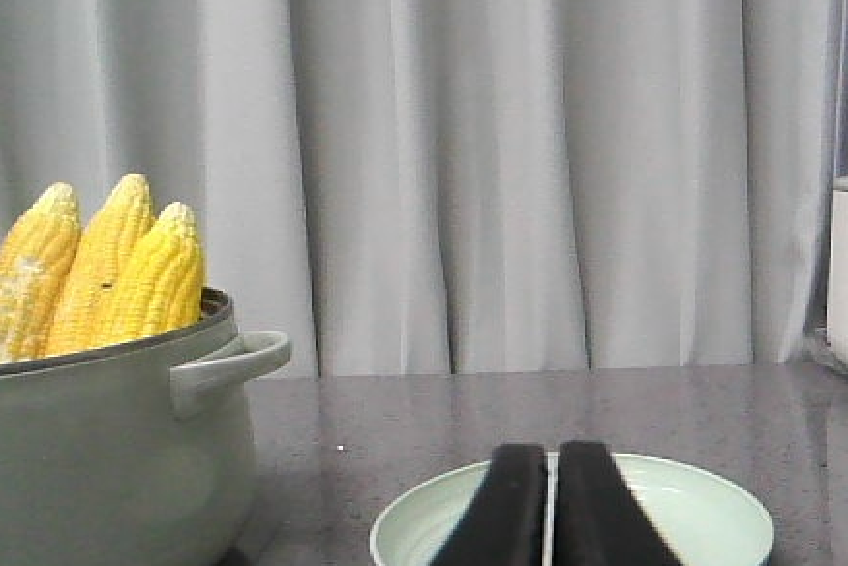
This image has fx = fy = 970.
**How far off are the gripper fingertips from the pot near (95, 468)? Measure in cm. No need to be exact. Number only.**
34

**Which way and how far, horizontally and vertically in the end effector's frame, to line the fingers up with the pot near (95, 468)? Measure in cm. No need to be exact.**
19 left, 15 down

